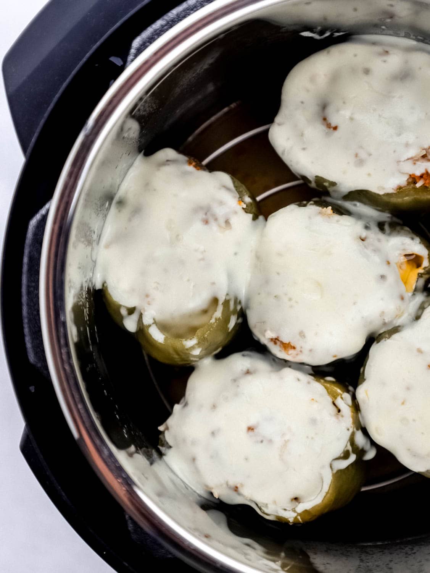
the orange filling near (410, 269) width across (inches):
0.4
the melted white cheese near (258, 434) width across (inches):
3.1
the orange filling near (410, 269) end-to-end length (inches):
0.7
